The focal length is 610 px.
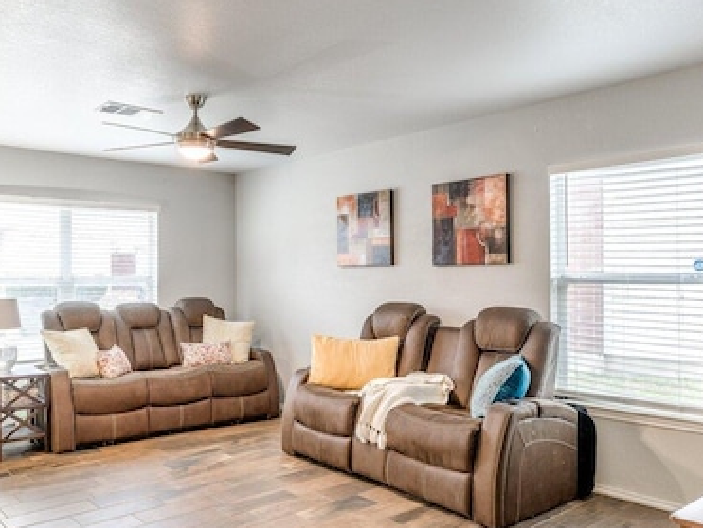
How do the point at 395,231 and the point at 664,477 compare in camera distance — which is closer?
the point at 664,477

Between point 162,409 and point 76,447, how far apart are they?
769 millimetres

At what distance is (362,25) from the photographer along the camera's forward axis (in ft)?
9.83

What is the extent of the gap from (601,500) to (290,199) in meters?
3.85

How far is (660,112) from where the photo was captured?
156 inches

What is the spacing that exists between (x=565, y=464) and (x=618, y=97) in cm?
229

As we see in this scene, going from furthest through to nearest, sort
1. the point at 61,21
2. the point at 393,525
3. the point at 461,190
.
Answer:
the point at 461,190 → the point at 393,525 → the point at 61,21

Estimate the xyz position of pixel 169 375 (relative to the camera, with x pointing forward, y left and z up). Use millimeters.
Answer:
(5139, 1604, -984)

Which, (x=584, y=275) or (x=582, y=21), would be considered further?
(x=584, y=275)

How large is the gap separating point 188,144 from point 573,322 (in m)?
2.79

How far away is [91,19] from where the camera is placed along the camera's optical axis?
8.96ft

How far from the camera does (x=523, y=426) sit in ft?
11.6

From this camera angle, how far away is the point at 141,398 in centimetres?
489

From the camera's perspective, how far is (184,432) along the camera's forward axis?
17.0 ft

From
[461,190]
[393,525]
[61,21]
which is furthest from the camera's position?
[461,190]

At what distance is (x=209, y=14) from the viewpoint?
2.76m

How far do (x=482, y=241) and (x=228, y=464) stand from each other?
2488 mm

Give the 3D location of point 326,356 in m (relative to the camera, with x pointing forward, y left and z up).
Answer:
(4.73, 0.21, -0.73)

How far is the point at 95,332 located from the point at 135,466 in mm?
1574

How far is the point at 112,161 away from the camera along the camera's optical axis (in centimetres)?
588

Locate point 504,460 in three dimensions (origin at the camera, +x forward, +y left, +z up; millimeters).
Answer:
(3384, -799, -1060)

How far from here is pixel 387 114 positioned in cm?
463
